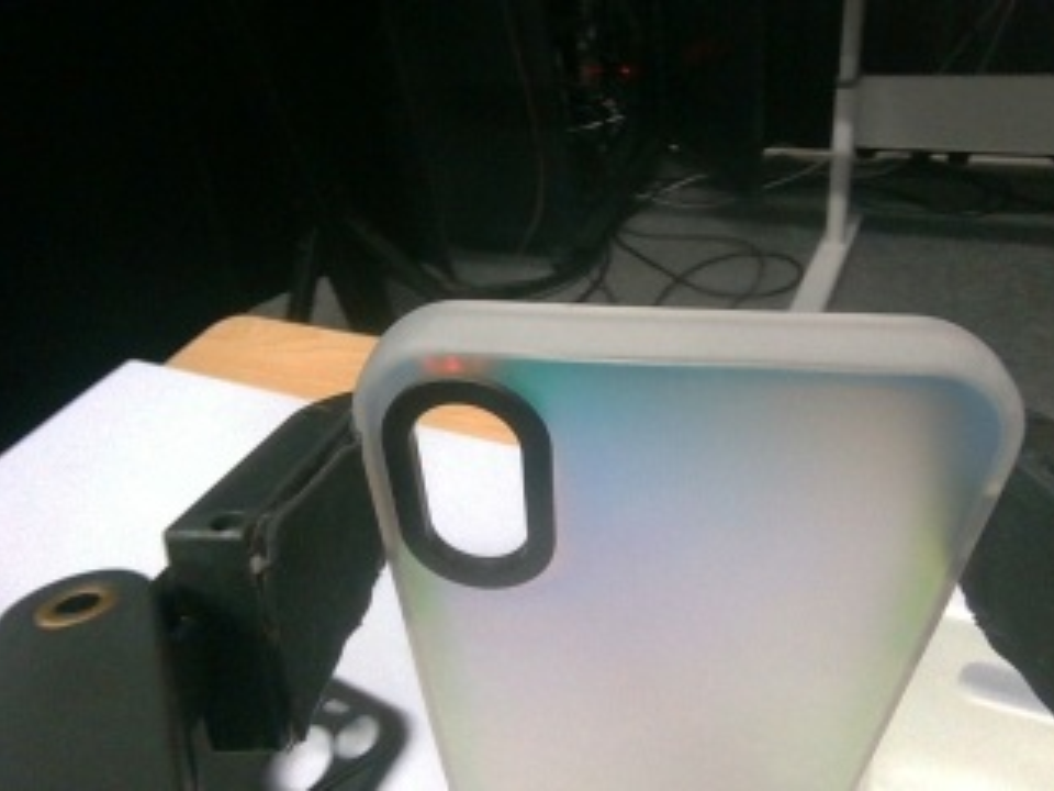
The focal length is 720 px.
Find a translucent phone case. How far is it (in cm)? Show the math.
Position in the image: (772, 453)
Edges: (390, 547), (970, 547)
Span in the image = 970 - 390 = 580 px
Actual span: about 6.4 cm
Distance = focal length * actual span / span in the image = 720 * 6.4 / 580 = 7.9 cm
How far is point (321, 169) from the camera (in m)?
1.436
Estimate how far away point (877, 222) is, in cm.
174.8
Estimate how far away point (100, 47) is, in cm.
110.8
